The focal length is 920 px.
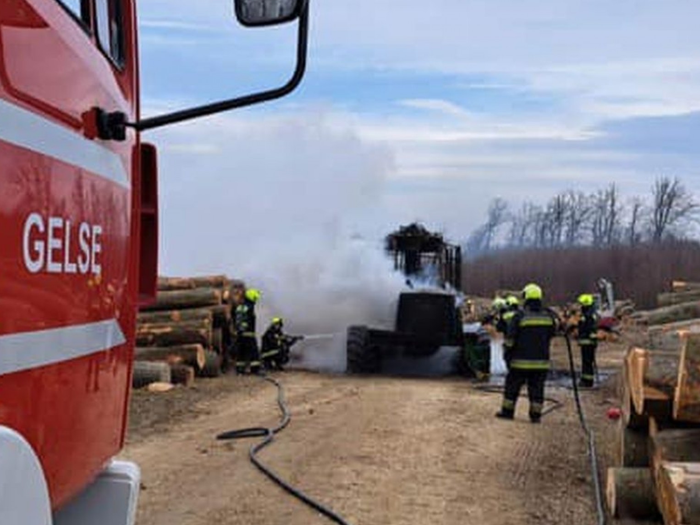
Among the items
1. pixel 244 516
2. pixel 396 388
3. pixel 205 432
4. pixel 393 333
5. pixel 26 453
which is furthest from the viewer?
pixel 393 333

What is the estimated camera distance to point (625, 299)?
55.8 meters

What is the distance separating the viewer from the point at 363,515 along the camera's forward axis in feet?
23.4

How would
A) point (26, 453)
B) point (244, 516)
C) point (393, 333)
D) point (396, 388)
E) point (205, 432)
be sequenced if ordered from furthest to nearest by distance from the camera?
point (393, 333)
point (396, 388)
point (205, 432)
point (244, 516)
point (26, 453)

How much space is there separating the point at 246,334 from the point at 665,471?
11.7 m

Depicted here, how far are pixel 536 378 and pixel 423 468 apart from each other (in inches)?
152

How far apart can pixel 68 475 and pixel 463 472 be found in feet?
22.0

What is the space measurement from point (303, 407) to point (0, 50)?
10.9 m

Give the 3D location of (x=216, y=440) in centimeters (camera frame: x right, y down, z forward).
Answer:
(-146, 194, 1004)

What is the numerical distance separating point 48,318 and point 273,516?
5.17 m

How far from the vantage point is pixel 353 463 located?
29.1ft

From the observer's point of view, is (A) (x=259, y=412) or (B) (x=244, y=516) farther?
(A) (x=259, y=412)

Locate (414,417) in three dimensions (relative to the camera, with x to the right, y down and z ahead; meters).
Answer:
(0.83, 2.00, 11.87)

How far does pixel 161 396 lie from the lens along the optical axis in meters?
13.7

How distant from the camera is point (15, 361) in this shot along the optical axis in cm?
199

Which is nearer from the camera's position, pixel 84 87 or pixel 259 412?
pixel 84 87

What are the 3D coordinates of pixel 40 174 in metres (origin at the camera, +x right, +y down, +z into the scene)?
(-0.71, -0.20, 2.11)

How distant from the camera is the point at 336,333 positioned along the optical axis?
20285 mm

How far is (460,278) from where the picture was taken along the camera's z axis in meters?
21.4

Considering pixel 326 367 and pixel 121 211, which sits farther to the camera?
pixel 326 367

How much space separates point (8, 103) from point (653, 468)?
241 inches

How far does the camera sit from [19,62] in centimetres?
205

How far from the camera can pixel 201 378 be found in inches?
649
